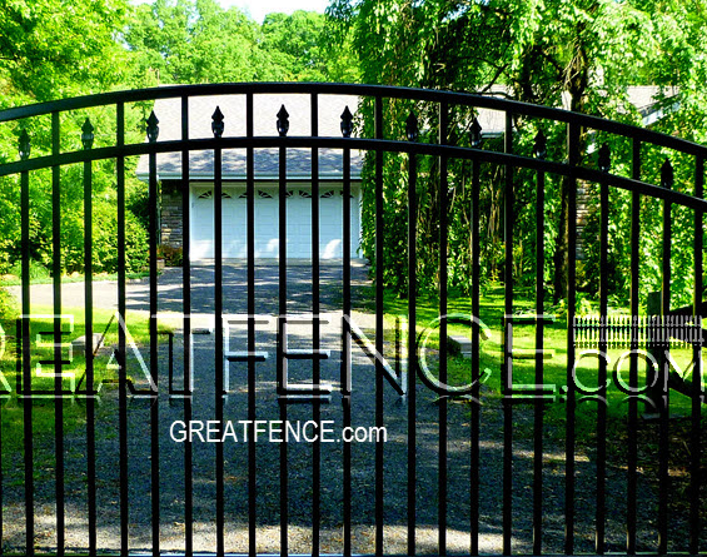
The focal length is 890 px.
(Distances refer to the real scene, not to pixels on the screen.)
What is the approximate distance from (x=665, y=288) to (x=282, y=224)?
1.76 meters

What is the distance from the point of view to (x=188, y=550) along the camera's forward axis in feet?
12.1

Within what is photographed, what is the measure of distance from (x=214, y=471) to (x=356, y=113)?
14.6 meters

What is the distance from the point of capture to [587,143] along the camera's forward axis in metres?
15.1

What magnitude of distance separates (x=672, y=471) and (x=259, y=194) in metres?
19.3

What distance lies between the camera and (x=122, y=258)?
3746mm

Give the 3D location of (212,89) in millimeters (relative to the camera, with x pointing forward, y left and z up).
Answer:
(3713, 599, 800)

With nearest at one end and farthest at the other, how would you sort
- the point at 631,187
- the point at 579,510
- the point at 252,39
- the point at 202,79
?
the point at 631,187
the point at 579,510
the point at 202,79
the point at 252,39

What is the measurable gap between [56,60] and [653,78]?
31.6 feet

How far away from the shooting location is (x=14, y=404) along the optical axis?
28.4ft

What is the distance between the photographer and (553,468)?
6542 millimetres

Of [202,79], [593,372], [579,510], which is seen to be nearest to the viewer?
[579,510]

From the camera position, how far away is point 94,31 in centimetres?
1338

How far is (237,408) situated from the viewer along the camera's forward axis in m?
8.56

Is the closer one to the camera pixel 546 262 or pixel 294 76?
pixel 546 262

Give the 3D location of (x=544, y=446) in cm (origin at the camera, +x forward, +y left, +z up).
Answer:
(714, -149, -131)

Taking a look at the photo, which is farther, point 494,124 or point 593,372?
point 494,124

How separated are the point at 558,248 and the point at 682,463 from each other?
959cm

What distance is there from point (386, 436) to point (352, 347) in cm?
480

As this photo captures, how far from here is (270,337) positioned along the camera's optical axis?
42.9ft

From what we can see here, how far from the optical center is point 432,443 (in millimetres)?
7251

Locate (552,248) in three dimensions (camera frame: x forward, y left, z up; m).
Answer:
(15.39, -3.35, 0.51)
